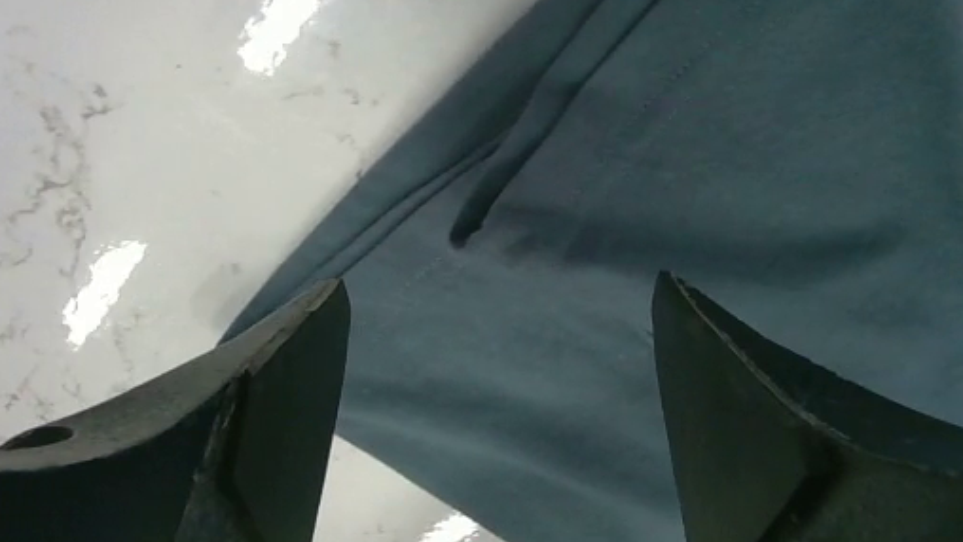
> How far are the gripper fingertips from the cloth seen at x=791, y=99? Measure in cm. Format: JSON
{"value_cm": 8.8}
